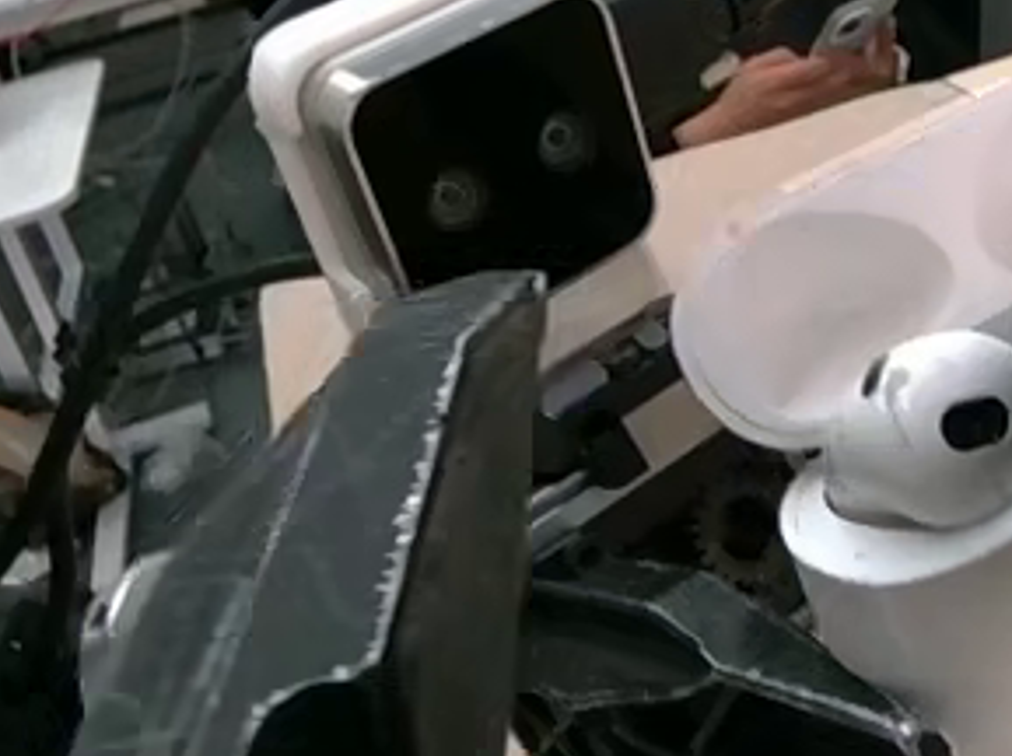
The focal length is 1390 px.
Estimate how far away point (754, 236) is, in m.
0.114
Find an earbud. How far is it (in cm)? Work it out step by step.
Location: (936, 446)
Edges: (934, 337), (934, 526)
Span in pixels = 526 - 337 = 189 px
True span ≈ 1.5 cm
Distance = focal length × true span / span in pixels = 1390 × 1.5 / 189 = 11.0 cm
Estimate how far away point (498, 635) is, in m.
0.076
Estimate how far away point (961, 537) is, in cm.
11.1
